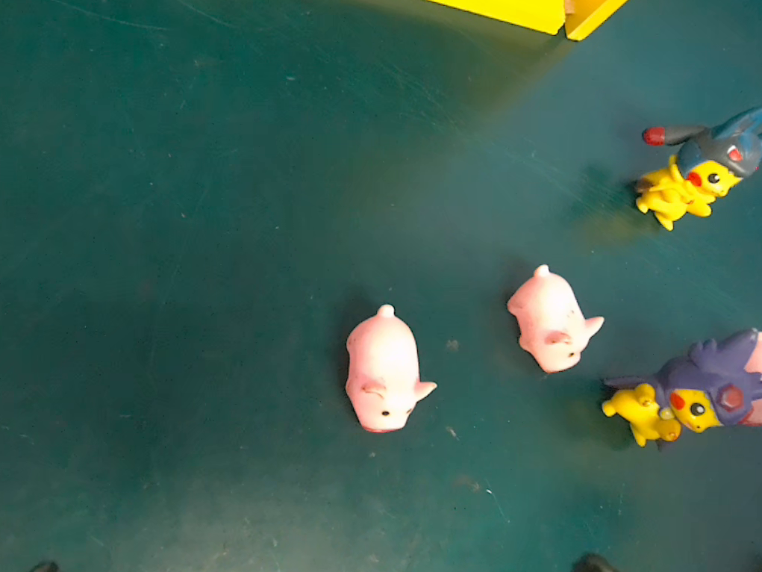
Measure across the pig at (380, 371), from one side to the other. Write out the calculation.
Real size ~ 3.2 cm
Opposite edges: (346, 387), (417, 355)
Size in the image = sqrt((417 - 346)**2 + (387 - 355)**2) = 78 px
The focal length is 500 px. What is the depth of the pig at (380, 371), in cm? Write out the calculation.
Depth = focal length * real size / size in the image = 500 * 3.2 / 78 = 20.5 cm
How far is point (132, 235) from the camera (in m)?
0.206
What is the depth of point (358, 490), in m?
0.214
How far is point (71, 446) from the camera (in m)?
0.182
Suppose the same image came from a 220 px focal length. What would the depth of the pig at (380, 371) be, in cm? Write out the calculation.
Depth = focal length * real size / size in the image = 220 * 3.2 / 78 = 9.0 cm
